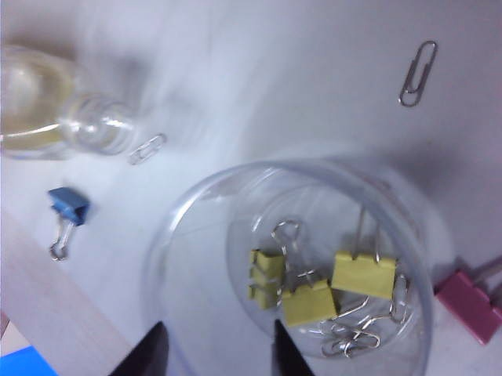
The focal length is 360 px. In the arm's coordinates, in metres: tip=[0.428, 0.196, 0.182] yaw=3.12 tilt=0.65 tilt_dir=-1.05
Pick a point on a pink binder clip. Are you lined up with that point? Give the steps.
Pink binder clip: pixel (464, 299)
Spot straight below the gripper: (306, 260)
Error right in the picture: about 0.068 m
Error up in the picture: about -0.009 m
Picture right, in the arm's axes = (cos(yaw), sin(yaw)) = (cos(3.12), sin(3.12)) = (-1.000, 0.022)
Picture up, in the arm's axes = (-sin(yaw), cos(yaw)) = (-0.022, -1.000)
Move = error right * picture right + error up * picture up = 0.068 * (-1.000, 0.022) + (-0.009) * (-0.022, -1.000) = (-0.068, 0.010) m
Goal = tip + move = (0.428, 0.196) + (-0.068, 0.010) = (0.360, 0.206) m
Length of the move = sqrt((-0.068)^2 + 0.010^2) = 0.069 m
Lined up (within 0.02 m)? 0.069 >= 0.02, so no
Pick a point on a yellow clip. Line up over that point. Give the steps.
Yellow clip: pixel (363, 276)
Spot straight below the gripper: (306, 260)
Error right in the picture: about 0.029 m
Error up in the picture: about -0.002 m
Picture right, in the arm's axes = (cos(yaw), sin(yaw)) = (cos(3.12), sin(3.12)) = (-1.000, 0.022)
Picture up, in the arm's axes = (-sin(yaw), cos(yaw)) = (-0.022, -1.000)
Move = error right * picture right + error up * picture up = 0.029 * (-1.000, 0.022) + (-0.002) * (-0.022, -1.000) = (-0.029, 0.003) m
Goal = tip + move = (0.428, 0.196) + (-0.029, 0.003) = (0.399, 0.199) m
Length of the move = sqrt((-0.029)^2 + 0.003^2) = 0.029 m
Lined up already (within 0.02 m)? 0.029 >= 0.02, so no
